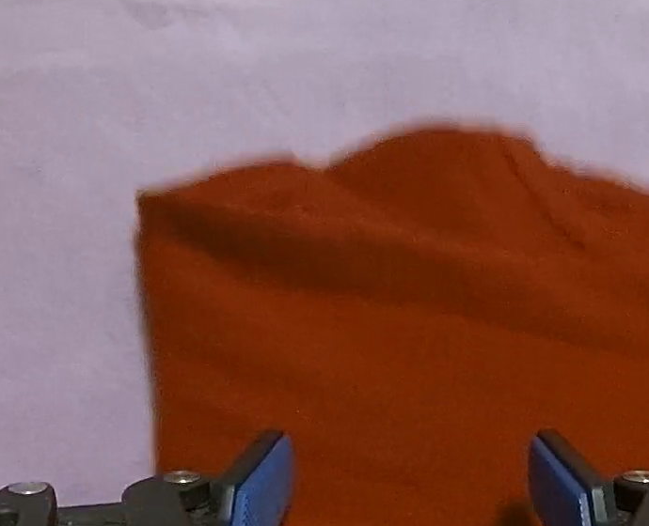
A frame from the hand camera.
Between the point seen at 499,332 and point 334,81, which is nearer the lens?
point seen at 499,332

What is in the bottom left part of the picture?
It is one of the gripper's fingers, black with a blue pad.

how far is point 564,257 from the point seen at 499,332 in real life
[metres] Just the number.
0.05

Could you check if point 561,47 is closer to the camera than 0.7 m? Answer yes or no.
Yes

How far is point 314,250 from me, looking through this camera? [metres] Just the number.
0.25

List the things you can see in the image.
A piece of cloth, a pale surface under it, and two gripper fingers.

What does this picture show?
A rust-orange piece of fabric lies on a pale, lavender-tinted surface, with the two blue-padded fingers of a gripper reaching in from the bottom.

